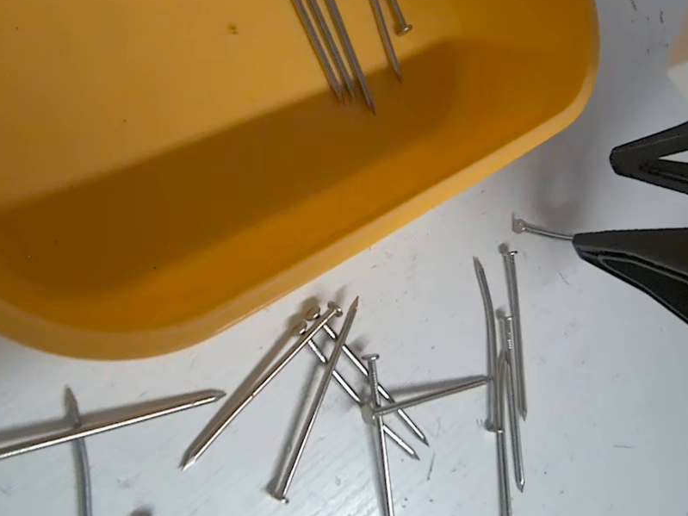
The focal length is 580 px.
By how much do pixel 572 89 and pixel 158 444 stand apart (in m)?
0.19

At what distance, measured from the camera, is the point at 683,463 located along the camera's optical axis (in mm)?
335

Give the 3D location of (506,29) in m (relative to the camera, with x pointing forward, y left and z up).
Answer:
(0.252, -0.070, 0.092)

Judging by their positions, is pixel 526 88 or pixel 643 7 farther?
pixel 643 7

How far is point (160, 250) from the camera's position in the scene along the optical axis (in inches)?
7.54

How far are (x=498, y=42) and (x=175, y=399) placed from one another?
19.2 cm

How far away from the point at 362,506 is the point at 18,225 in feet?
0.49

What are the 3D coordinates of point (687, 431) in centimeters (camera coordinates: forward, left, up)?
(34.2, -20.2, -9.5)

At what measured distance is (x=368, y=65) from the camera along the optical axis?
0.813 ft

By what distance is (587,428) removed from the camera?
29.5 centimetres

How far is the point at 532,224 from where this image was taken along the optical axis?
0.967 ft

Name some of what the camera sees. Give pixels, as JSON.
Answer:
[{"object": "yellow storage box", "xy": [106, 315]}]

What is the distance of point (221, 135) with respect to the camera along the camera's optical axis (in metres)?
0.21

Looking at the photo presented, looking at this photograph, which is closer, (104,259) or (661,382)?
(104,259)

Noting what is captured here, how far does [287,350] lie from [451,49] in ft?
0.50

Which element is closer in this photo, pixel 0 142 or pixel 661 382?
pixel 0 142

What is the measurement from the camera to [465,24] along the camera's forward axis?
270 millimetres

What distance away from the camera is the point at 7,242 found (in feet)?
0.55
